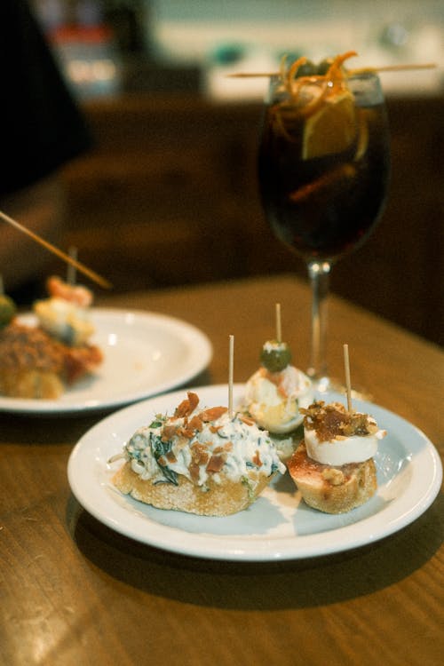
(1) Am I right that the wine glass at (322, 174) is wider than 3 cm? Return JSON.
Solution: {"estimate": true}
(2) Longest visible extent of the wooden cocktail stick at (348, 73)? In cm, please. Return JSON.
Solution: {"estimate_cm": 12.6}
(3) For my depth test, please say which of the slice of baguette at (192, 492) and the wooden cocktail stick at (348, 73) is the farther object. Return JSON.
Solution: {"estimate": "wooden cocktail stick"}
